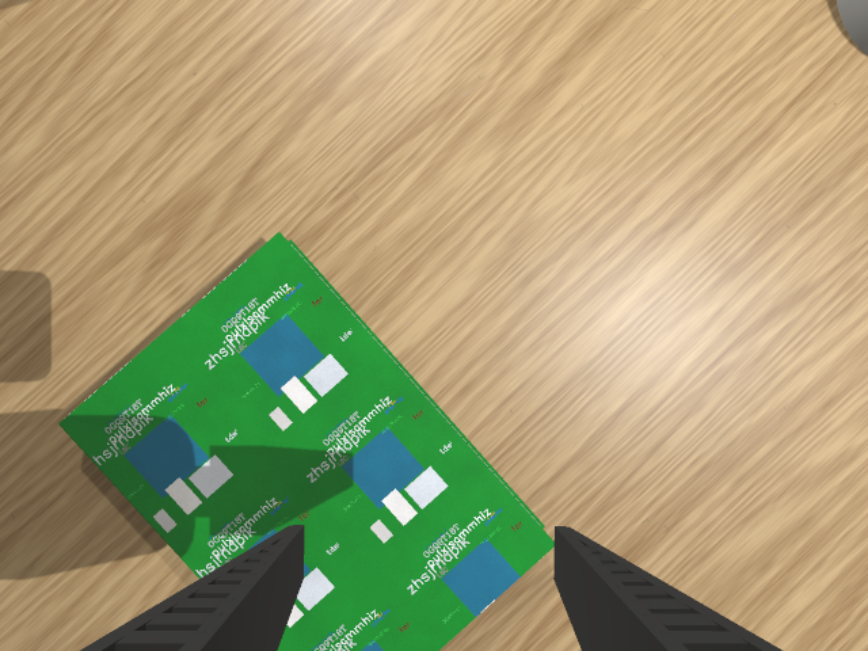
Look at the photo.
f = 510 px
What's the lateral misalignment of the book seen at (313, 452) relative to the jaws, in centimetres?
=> left: 5.3 centimetres
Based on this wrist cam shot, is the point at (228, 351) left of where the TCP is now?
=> yep
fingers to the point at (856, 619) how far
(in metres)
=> around 0.281 metres
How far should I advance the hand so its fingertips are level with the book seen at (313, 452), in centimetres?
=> around 10.7 centimetres
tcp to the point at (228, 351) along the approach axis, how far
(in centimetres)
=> around 10.7 centimetres
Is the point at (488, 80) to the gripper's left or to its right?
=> right
